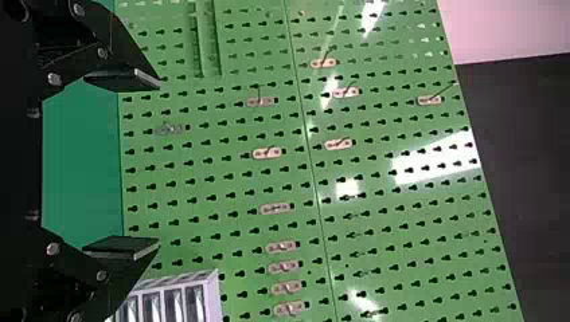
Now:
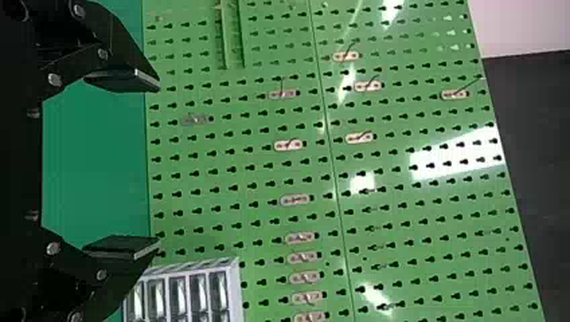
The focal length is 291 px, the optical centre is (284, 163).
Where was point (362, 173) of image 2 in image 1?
[342, 180]
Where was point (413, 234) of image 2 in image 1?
[394, 239]
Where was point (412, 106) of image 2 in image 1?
[389, 112]
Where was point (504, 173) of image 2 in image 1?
[480, 176]
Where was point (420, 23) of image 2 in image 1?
[395, 31]
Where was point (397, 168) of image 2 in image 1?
[376, 173]
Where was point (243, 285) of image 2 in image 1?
[223, 298]
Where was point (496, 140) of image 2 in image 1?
[471, 144]
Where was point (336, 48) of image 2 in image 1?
[314, 56]
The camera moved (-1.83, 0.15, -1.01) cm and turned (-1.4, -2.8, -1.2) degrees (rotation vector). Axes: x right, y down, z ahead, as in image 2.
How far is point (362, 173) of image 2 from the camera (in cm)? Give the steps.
Same point in image 1: (342, 180)
Lens distortion: small
Corrected for the turn = (342, 180) rotated by (1.4, 2.8, 1.2) degrees = (357, 174)
Disparity in x = 357 − 362 = -5 px, too small to triangulate
Depth ≈ 82.2 cm
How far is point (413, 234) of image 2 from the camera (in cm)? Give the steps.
Same point in image 1: (394, 239)
Lens distortion: small
Corrected for the turn = (394, 239) rotated by (1.4, 2.8, 1.2) degrees = (408, 235)
Disparity in x = 408 − 413 = -5 px, too small to triangulate
Depth ≈ 77.4 cm
